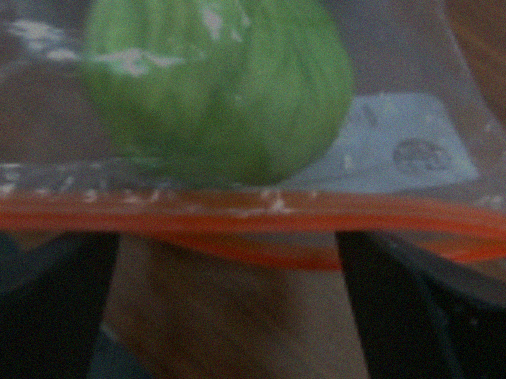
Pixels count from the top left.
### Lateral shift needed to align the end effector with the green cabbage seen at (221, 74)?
Left 0.1 centimeters.

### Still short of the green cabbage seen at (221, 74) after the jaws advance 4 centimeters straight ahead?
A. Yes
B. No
B. No

